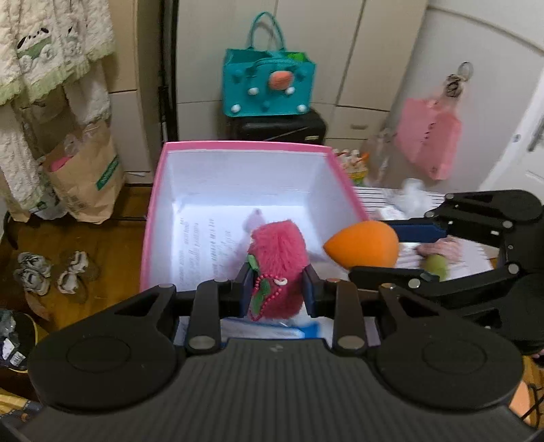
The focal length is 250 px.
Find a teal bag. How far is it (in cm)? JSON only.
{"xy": [268, 85], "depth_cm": 73.5}
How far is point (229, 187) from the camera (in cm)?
33.3
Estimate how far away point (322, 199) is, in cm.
33.3
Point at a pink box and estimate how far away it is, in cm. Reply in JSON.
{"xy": [238, 146], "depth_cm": 29.0}
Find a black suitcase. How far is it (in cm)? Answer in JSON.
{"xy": [279, 127], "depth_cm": 83.6}
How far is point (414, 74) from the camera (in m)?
0.975
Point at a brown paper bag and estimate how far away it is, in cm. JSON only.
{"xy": [85, 176], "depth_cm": 72.2}
